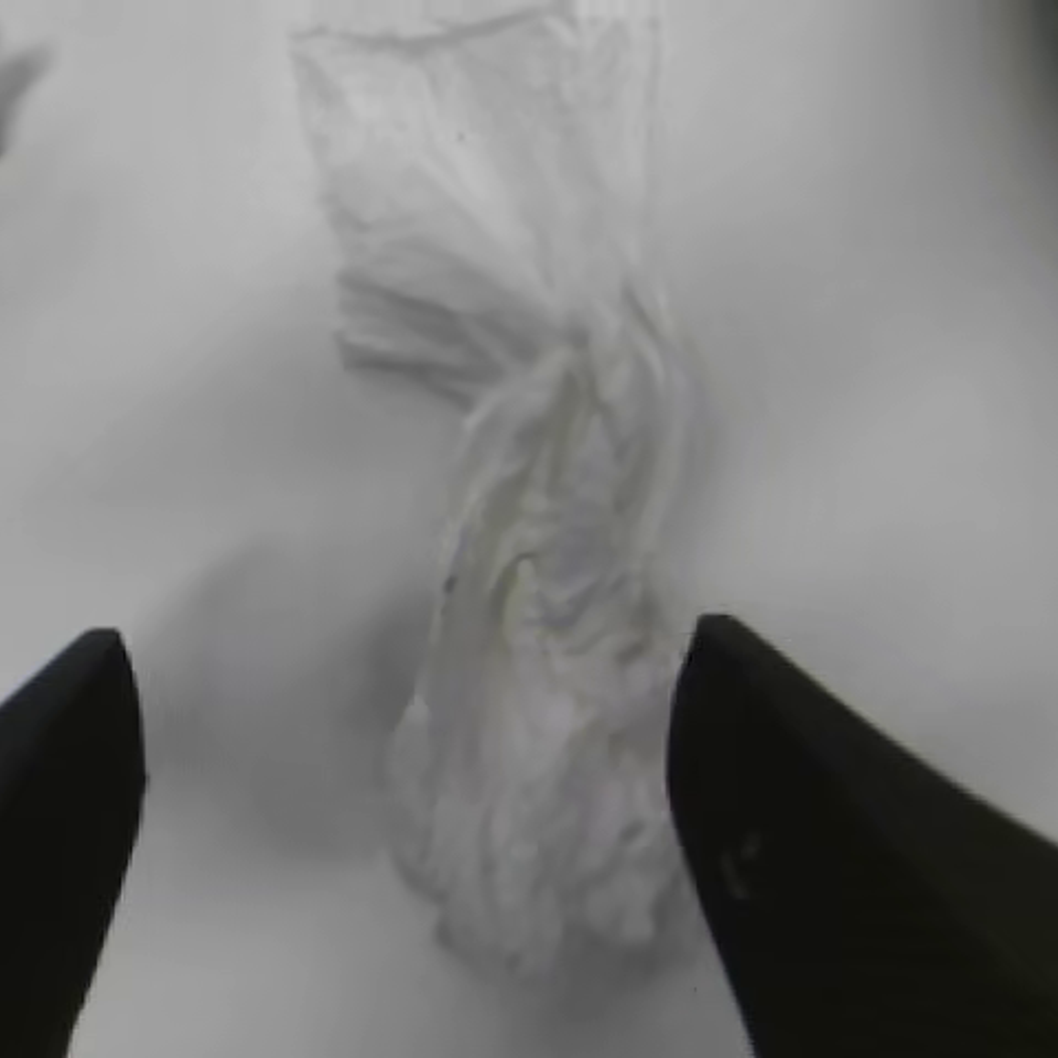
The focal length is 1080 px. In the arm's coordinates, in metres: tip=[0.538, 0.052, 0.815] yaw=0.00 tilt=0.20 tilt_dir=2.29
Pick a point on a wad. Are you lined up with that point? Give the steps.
Wad: at (536, 640)
Where the gripper would land: (428, 628)
Offset right in the image ≈ 0.014 m
Offset up in the image ≈ -0.002 m
Image right, in the arm's axes = (cos(yaw), sin(yaw)) = (cos(0.00), sin(0.00)) = (1.000, 0.000)
Image up, in the arm's axes = (-sin(yaw), cos(yaw)) = (0.000, 1.000)
Move = offset right × image right + offset up × image up = 0.014 × (1.000, 0.000) + (-0.002) × (0.000, 1.000) = (0.014, -0.002) m
Goal = tip + move = (0.538, 0.052) + (0.014, -0.002) = (0.552, 0.050) m
Length of the move = √(0.014² + (-0.002)²) = 0.014 m
Lined up (within 0.02 m)? 0.014 < 0.02, so yes
